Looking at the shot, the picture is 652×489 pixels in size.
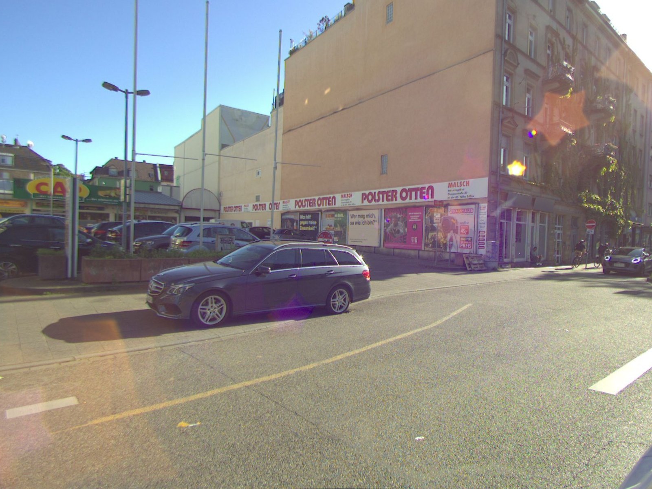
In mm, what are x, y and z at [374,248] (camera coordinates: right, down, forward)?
(3453, 284, 28412)

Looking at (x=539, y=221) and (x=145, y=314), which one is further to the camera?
(x=539, y=221)

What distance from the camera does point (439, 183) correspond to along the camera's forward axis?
23.4m

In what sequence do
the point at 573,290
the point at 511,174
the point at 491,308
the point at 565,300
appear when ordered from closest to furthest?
1. the point at 491,308
2. the point at 565,300
3. the point at 573,290
4. the point at 511,174

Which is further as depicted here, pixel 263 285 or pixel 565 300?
pixel 565 300

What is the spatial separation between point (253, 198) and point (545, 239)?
106ft

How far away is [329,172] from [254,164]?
17.2 m

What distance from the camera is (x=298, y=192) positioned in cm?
3804

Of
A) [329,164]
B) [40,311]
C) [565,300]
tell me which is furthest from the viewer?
[329,164]

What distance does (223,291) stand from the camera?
7.31 meters

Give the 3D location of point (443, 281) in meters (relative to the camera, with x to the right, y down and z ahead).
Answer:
(4.26, 1.29, 14.52)

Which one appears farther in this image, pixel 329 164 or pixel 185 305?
pixel 329 164

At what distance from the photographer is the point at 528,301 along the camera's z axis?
10277 millimetres

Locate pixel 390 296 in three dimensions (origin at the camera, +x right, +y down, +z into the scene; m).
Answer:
(1.79, 1.40, 11.19)

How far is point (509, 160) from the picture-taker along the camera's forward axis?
864 inches

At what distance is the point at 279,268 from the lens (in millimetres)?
7999

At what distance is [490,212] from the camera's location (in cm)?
2062

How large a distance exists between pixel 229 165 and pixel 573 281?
47.4 m

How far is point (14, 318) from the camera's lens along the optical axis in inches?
279

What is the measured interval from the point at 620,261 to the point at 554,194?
6.17m

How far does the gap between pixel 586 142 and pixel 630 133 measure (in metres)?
10.9

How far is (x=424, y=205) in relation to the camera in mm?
24267

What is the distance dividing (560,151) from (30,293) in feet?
91.0
